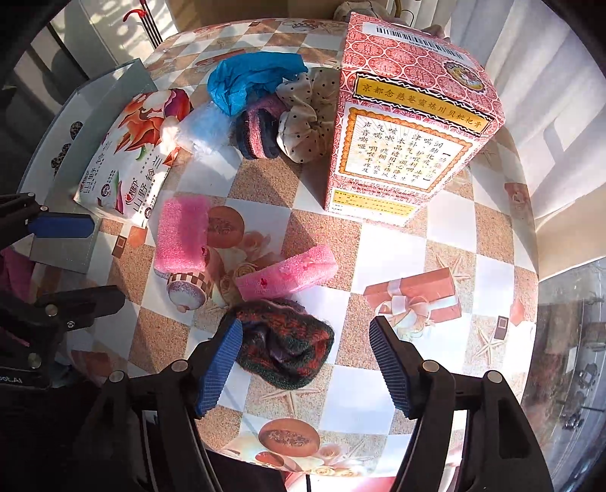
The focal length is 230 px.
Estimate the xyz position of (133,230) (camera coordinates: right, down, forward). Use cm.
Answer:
(-19.5, -3.3, 21.3)

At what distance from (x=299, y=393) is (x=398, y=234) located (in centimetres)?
16.8

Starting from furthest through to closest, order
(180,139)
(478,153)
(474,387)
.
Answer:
(478,153), (180,139), (474,387)

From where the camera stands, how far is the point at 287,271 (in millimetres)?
159

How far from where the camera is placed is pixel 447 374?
0.065 meters

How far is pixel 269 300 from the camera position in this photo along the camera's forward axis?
156 mm

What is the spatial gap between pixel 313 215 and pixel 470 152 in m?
0.146

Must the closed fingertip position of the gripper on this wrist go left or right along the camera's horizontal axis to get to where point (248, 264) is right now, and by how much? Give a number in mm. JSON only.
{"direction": "left", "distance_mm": 51}

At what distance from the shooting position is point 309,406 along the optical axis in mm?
172

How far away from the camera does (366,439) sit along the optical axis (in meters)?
0.161

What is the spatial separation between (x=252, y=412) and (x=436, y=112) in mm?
241

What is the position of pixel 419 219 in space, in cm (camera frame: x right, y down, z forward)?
(11.2, -3.9, 20.9)

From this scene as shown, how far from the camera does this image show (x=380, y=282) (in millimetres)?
198

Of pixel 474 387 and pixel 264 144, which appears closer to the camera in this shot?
pixel 474 387

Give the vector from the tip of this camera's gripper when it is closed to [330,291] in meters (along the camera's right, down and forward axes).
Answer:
(0.021, -0.009, 0.068)

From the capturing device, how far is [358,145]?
0.113m

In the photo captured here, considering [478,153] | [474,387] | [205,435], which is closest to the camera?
[474,387]

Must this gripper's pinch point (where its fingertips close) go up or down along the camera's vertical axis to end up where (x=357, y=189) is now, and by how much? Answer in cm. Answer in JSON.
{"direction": "up", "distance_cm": 8.6}

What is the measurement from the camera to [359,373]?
18.0 centimetres

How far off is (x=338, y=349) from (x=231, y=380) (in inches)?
3.81

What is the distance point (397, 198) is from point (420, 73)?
0.336 ft

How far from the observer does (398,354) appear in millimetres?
82

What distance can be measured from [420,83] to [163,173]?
0.249m

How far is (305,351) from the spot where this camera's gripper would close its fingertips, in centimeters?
2.9

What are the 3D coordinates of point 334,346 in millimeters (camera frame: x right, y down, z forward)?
(25, 74, 186)

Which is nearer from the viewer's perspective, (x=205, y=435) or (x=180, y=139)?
(x=205, y=435)

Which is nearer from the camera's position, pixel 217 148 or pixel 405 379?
pixel 405 379
